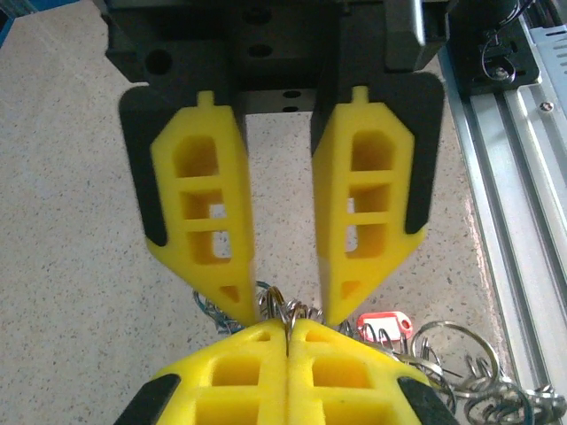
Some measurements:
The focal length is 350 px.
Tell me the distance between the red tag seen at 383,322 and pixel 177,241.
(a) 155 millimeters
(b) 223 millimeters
b

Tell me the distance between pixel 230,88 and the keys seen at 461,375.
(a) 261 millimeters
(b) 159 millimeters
a

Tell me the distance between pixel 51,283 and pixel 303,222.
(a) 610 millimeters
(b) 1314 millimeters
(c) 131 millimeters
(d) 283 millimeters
d

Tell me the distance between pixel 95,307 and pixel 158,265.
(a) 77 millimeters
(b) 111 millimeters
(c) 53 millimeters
a

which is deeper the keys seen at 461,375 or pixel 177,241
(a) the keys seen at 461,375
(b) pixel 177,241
a

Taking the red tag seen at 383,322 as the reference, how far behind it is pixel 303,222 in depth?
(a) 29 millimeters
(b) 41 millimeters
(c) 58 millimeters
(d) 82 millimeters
c

